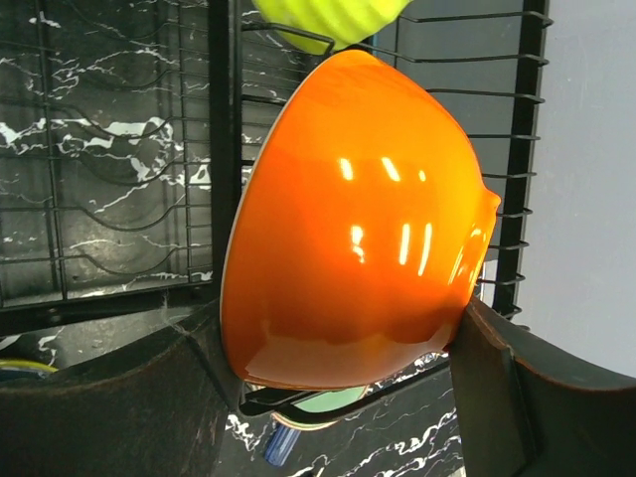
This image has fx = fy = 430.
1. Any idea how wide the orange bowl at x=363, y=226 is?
6.4 cm
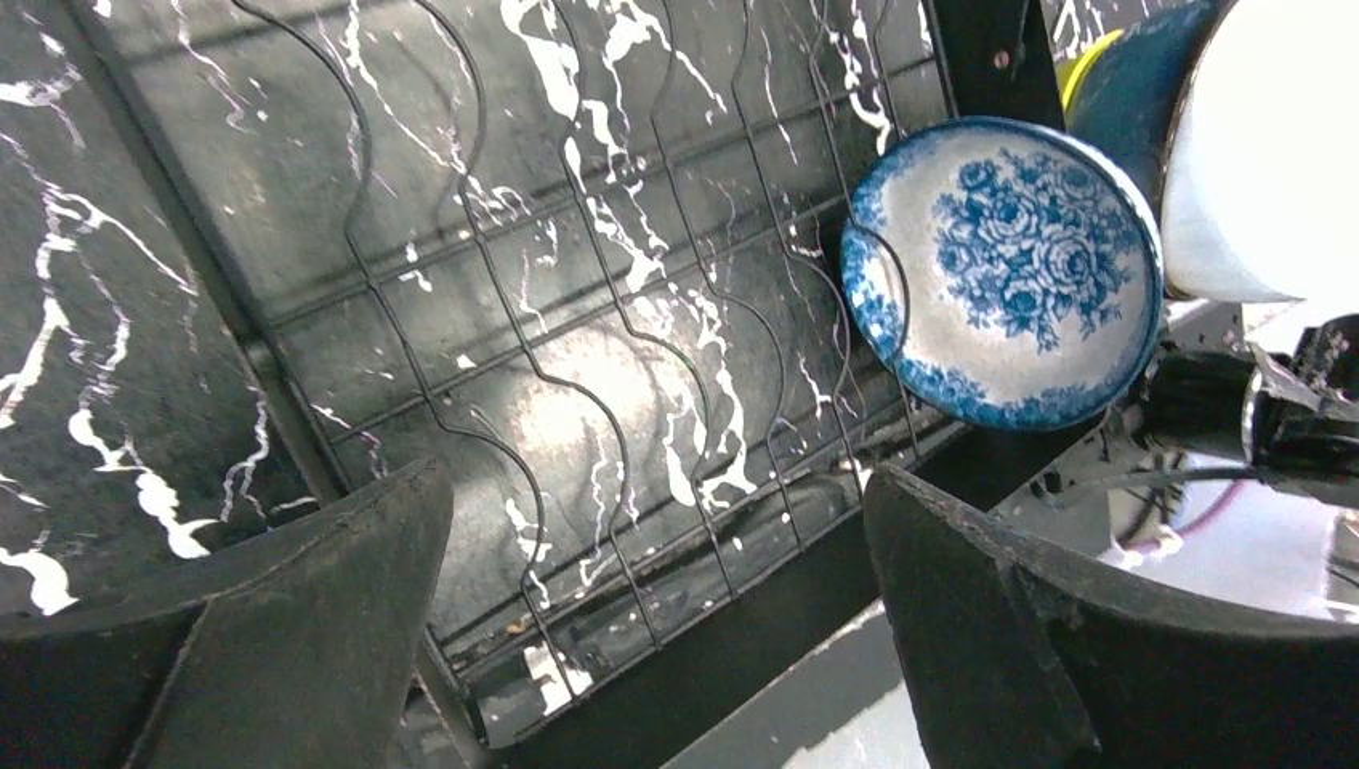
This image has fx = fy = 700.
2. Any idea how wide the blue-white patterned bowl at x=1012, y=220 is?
11.4 cm
